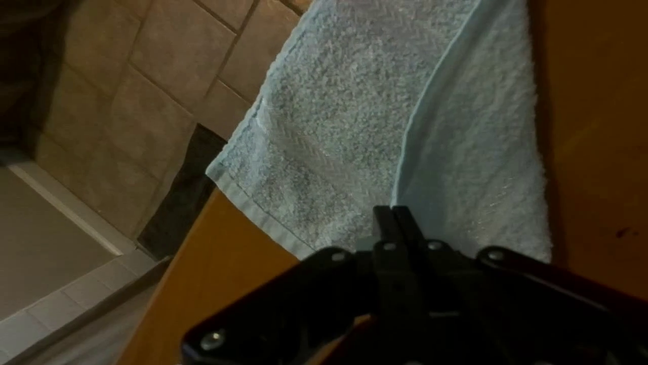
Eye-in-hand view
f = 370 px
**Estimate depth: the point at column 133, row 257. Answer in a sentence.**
The range from the camera to the point at column 133, row 257 is 59.5 in.

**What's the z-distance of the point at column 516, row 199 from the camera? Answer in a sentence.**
The distance from the camera to the point at column 516, row 199 is 8.4 in.

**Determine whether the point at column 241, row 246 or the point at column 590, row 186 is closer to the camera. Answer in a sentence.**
Depth-wise, of the point at column 241, row 246 and the point at column 590, row 186, the nearer is the point at column 590, row 186.

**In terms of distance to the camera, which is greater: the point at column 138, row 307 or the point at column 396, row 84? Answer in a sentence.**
Of the point at column 138, row 307 and the point at column 396, row 84, the one with the larger depth is the point at column 138, row 307.

